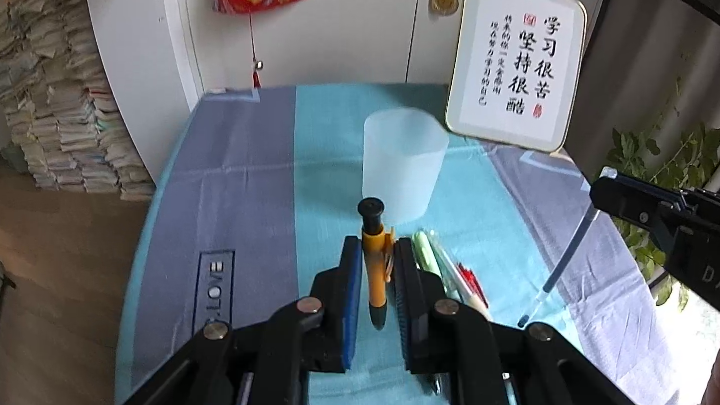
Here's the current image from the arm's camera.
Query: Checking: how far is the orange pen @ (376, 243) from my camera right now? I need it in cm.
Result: About 11.4 cm.
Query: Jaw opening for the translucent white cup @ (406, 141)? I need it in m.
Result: About 0.070 m.
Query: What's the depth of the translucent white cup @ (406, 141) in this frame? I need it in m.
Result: About 0.301 m.
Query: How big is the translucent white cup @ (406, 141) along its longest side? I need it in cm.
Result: About 11.5 cm.
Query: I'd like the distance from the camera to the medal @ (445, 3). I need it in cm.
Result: About 60.2 cm.
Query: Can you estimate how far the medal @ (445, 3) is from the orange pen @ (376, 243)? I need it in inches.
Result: About 25.4 in.
